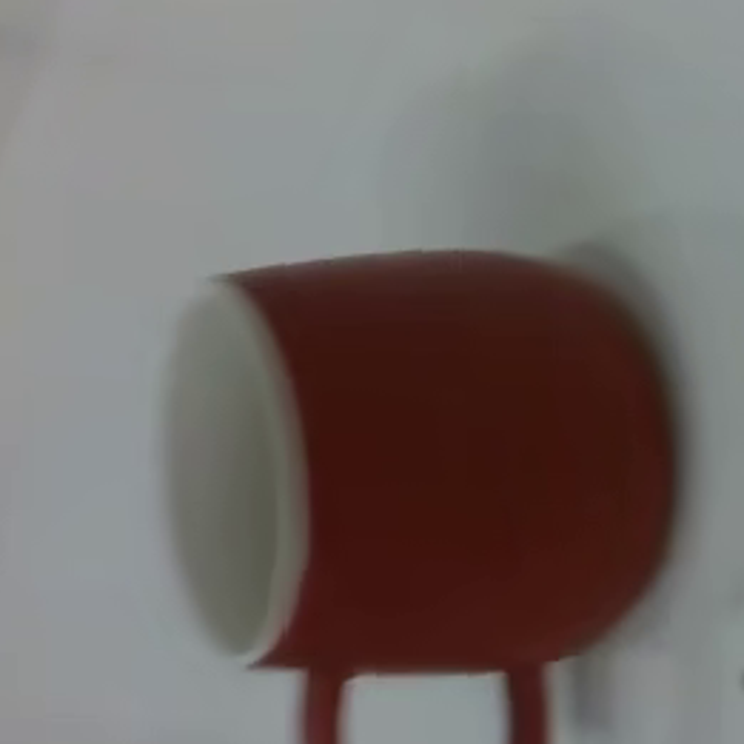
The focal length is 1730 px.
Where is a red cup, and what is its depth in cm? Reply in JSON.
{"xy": [426, 440], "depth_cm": 32.5}
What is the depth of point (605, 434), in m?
0.347
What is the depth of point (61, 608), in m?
0.746
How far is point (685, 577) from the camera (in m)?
0.364
